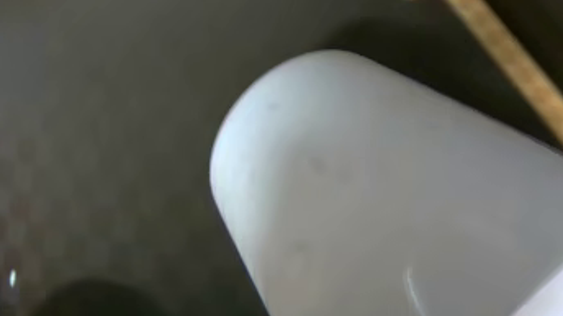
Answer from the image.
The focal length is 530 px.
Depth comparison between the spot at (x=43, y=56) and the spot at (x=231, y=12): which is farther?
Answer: The spot at (x=43, y=56)
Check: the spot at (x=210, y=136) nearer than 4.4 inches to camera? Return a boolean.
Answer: False
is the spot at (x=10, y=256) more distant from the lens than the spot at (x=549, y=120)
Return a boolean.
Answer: True
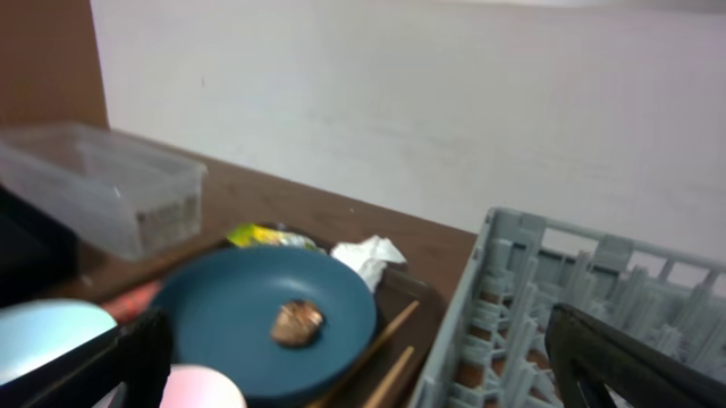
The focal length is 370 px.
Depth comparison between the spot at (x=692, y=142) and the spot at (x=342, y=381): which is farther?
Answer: The spot at (x=692, y=142)
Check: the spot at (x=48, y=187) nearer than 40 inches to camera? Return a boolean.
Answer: True
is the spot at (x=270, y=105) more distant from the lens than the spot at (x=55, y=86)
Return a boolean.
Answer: False
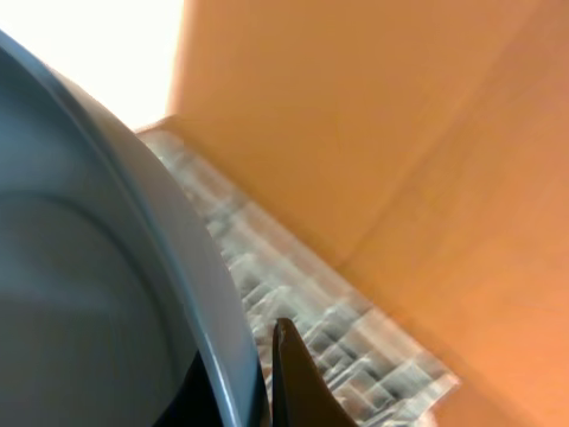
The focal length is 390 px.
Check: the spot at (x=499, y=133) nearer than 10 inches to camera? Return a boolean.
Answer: False
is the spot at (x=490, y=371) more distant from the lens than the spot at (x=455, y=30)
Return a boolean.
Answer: True
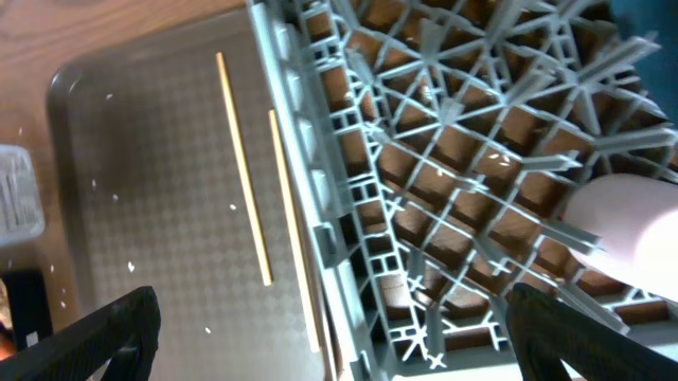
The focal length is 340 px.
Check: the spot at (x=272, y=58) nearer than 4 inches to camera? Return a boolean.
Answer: False
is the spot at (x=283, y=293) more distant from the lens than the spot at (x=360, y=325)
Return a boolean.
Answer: True
